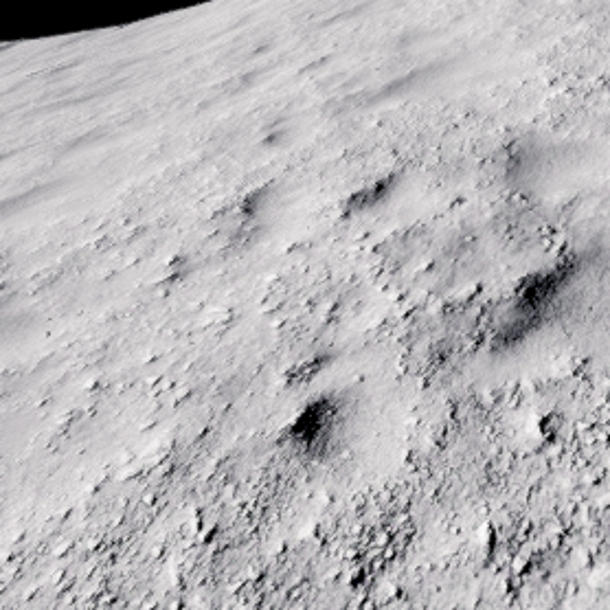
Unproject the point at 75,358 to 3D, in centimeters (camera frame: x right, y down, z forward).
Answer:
(-135, 33, 472)

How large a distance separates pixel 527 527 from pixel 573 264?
1.76 meters

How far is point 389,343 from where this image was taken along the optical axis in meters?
3.75

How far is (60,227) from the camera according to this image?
6.68 meters

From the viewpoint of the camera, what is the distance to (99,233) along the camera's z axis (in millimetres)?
6322

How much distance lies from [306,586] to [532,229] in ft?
8.37

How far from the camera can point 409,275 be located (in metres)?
4.21

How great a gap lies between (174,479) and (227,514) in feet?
1.37

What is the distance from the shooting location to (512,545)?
2.53 metres

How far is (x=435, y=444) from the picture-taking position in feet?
10.1

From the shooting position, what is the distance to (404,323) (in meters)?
3.84

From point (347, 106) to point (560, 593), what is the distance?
5.69m

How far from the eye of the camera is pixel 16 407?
4.47 metres

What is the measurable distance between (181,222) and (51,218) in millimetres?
1595

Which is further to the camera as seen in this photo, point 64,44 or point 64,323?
point 64,44

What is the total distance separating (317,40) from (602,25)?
447 cm

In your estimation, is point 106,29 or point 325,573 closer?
point 325,573

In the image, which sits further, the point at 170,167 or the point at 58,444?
the point at 170,167

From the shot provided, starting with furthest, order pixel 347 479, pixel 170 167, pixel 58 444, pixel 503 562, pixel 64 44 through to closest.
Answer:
pixel 64 44 → pixel 170 167 → pixel 58 444 → pixel 347 479 → pixel 503 562

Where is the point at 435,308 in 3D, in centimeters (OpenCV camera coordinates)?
(75, 2, 386)

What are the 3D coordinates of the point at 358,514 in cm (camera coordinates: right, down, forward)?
(24, 86, 291)

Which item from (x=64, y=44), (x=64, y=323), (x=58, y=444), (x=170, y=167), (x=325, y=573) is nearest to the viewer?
(x=325, y=573)

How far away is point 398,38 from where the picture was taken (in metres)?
8.70
